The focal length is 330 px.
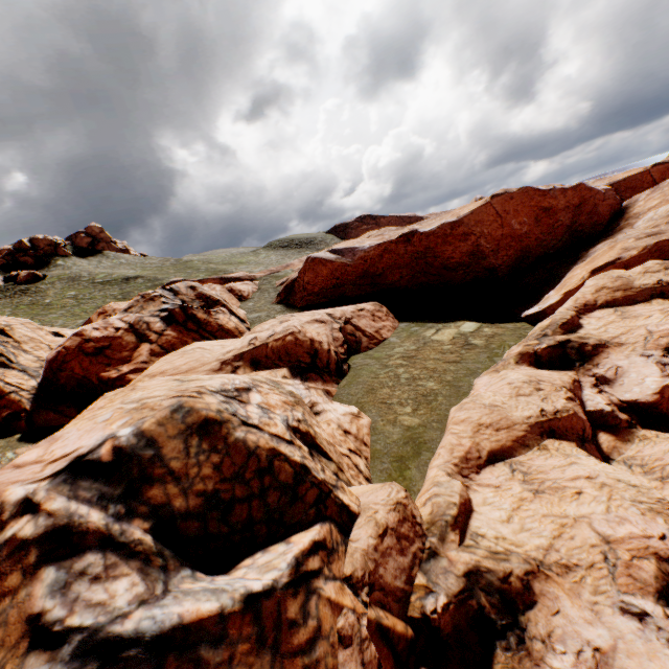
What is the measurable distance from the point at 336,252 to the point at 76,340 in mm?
24438

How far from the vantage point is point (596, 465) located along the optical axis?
1022 centimetres

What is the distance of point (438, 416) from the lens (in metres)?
16.9

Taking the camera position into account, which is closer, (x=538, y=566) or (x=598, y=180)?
(x=538, y=566)

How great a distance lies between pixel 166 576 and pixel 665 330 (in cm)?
2058

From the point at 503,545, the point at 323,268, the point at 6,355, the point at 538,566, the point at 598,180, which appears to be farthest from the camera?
the point at 598,180

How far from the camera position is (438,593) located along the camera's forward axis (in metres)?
7.75

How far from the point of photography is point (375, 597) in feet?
24.8

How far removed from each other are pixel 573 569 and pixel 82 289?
216 feet

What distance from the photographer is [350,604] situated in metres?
6.98

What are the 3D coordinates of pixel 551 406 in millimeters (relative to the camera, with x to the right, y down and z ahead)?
(8546, 2821, 13180)

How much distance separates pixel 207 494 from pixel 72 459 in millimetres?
2877

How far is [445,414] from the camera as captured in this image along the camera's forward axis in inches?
670

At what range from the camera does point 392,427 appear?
1645 centimetres

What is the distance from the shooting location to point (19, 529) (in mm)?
5734

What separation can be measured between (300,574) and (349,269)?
1248 inches

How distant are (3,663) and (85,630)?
977 millimetres

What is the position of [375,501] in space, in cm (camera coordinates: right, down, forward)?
(117, 474, 951)

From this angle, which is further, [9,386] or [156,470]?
[9,386]

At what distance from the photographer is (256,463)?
27.3ft

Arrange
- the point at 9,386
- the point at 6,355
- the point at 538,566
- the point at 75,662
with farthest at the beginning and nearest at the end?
the point at 6,355
the point at 9,386
the point at 538,566
the point at 75,662

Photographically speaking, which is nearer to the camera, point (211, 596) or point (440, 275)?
point (211, 596)

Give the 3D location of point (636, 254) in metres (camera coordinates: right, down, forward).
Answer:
(19.28, -5.11, 21.39)
